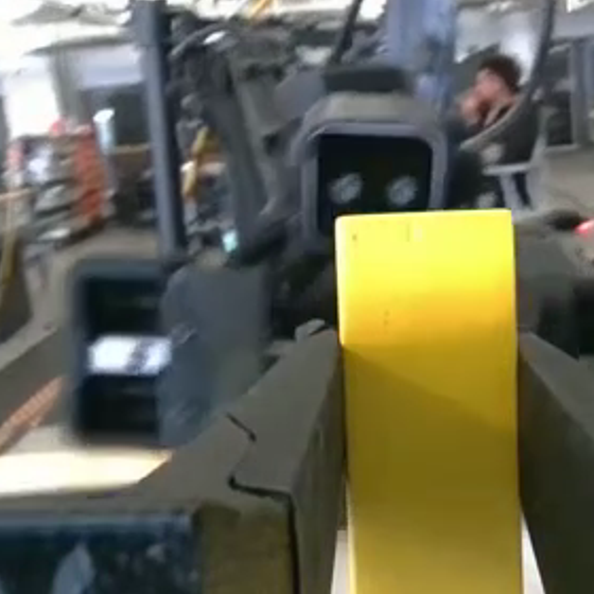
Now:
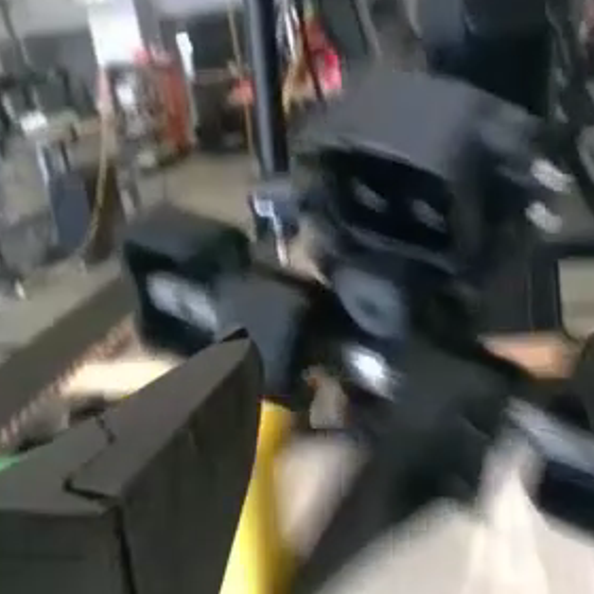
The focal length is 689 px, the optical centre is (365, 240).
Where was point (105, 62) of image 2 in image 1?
[17, 133]
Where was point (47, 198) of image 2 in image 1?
out of view
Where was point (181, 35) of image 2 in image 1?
[100, 107]
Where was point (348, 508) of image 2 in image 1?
moved
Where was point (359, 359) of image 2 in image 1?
hidden
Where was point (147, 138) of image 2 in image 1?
[59, 211]
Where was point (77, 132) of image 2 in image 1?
out of view
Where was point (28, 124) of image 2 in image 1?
out of view
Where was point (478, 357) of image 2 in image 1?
moved
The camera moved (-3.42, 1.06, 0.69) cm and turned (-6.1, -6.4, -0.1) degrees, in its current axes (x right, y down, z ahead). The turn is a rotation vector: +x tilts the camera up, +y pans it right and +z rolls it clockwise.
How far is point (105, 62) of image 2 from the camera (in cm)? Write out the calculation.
Same point in image 1: (17, 133)
Lens distortion: small
With the camera's turn undone = (17, 133) rotated by (6.1, 6.4, 0.1) degrees = (103, 63)
Parallax in x = 103 - 105 = -2 px, too small to triangulate
Estimated depth ≈ 500.1 cm
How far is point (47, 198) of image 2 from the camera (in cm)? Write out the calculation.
Same point in image 1: out of view, so can't triangulate
Estimated depth ≈ 459.8 cm
